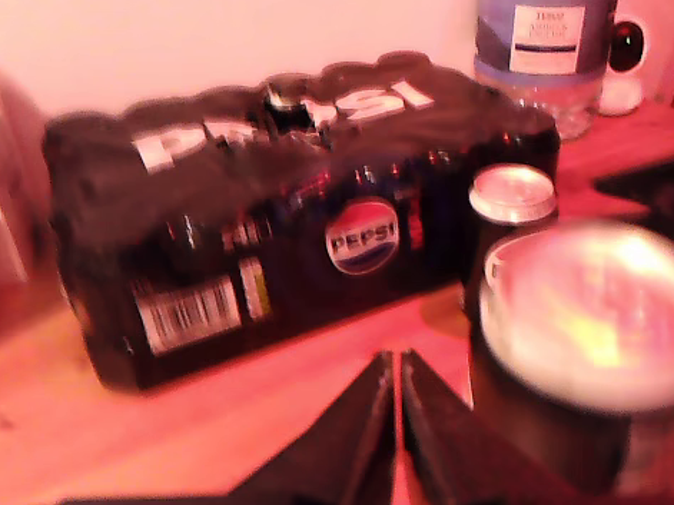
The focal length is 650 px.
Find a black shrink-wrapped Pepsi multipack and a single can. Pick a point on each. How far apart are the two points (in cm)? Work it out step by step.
Black shrink-wrapped Pepsi multipack: at (295, 208), depth ≈ 44.4 cm
Single can: at (513, 205), depth ≈ 43.5 cm
Offset in the image plane ≈ 14.7 cm
Depth offset = 44.4 − 43.5 = 0.9 cm
Straight-line distance = √(offset in the image plane² + depth offset²) = √(14.7² + 0.9²) = 14.7 cm
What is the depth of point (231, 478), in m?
0.389
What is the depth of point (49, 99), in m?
0.597
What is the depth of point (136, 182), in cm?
46.3
